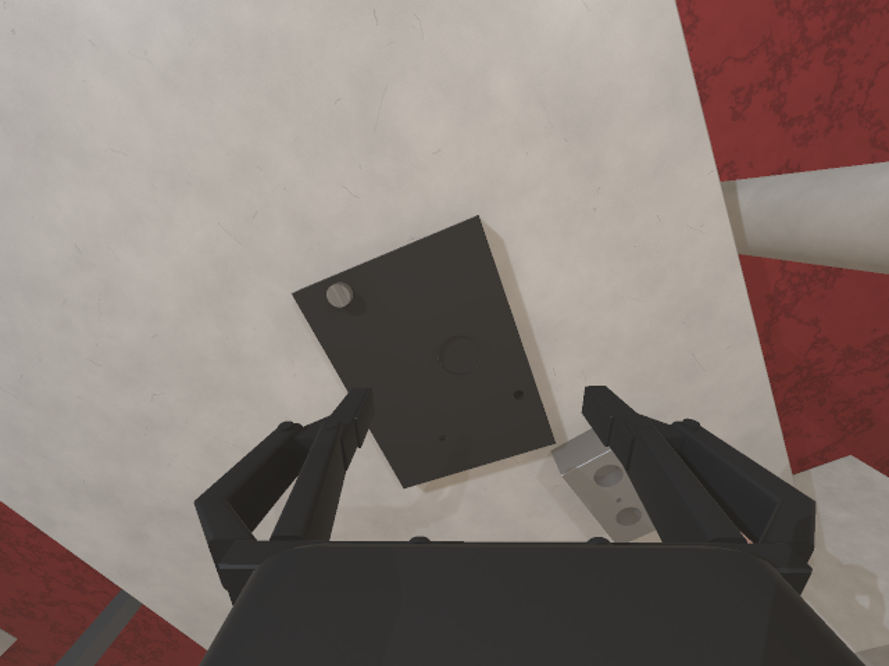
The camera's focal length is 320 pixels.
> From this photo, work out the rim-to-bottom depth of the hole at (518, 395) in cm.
0.6
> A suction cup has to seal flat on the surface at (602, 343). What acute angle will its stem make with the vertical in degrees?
0
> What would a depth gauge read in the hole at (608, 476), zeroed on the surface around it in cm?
1.2
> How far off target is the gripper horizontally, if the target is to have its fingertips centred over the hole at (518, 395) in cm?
7.9
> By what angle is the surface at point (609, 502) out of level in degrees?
1
